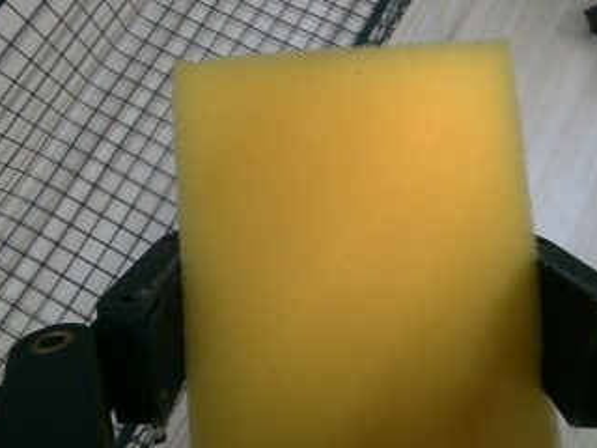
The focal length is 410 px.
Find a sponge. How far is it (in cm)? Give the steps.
Location: (360, 312)
Endpoints: (184, 262), (533, 243)
Span in pixels = √((533 − 184)² + (262 − 243)²) = 350 px
Physical span ≈ 6.8 cm
Depth = focal length × physical span / span in pixels = 410 × 6.8 / 350 = 8.0 cm
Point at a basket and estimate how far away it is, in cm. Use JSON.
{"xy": [47, 168], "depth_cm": 23.4}
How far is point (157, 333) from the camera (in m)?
0.068
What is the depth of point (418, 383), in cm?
7.5
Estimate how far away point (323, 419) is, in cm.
7.5
